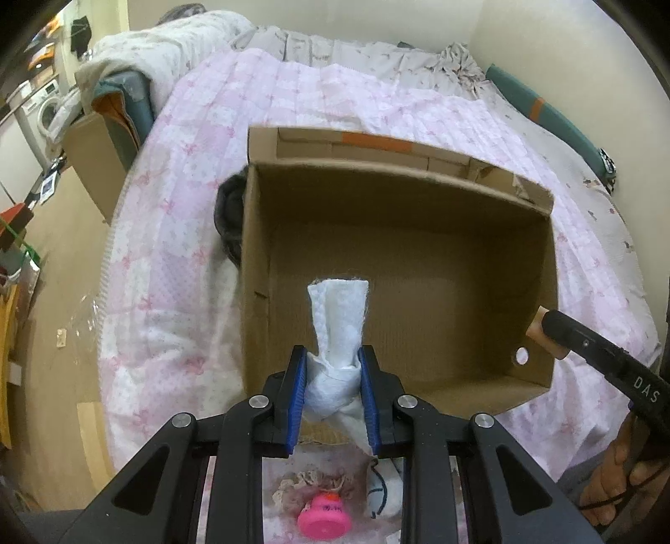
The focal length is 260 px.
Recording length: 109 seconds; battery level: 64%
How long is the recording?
109 seconds
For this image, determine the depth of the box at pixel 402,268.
approximately 265 mm
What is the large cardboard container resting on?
It is resting on a bed covered with a pale pink and white patterned sheet.
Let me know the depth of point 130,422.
approximately 173 mm
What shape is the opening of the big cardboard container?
Roughly rectangular
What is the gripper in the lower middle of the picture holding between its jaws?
It is holding a knotted piece of white cloth.
